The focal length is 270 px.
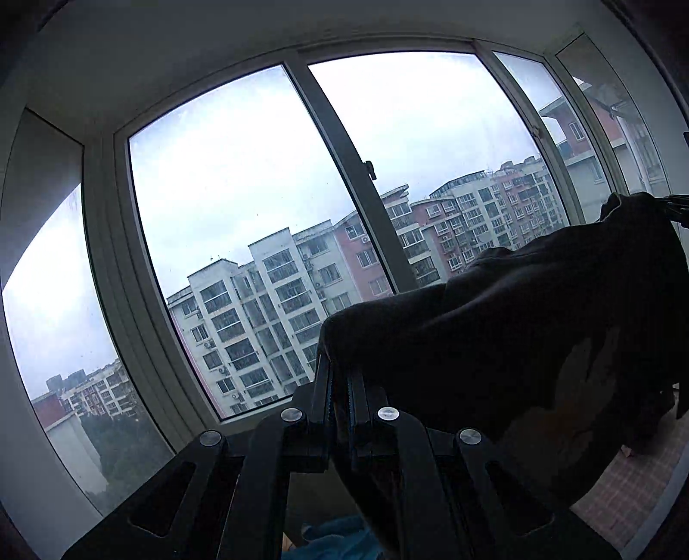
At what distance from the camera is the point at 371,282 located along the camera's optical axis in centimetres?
72.0

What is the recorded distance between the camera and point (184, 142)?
2.147ft

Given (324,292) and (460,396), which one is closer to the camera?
(460,396)

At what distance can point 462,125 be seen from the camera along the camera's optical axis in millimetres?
748

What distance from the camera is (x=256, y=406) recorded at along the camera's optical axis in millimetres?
704

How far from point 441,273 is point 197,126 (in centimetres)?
91.9

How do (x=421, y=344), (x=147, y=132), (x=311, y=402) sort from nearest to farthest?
(x=311, y=402)
(x=421, y=344)
(x=147, y=132)

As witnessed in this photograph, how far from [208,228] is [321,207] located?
1.086 feet

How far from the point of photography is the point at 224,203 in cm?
67.8

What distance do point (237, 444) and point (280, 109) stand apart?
871mm

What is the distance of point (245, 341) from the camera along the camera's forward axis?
700 millimetres

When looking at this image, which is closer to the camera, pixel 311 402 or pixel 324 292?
pixel 311 402

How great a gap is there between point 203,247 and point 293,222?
10.65 inches

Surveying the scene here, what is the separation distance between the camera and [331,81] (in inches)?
27.31

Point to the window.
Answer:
[267, 181]

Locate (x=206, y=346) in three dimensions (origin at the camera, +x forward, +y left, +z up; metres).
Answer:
(0.690, 0.391, -0.170)

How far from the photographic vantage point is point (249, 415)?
25.21 inches

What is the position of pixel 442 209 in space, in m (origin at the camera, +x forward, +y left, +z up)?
(0.757, -0.318, 0.244)
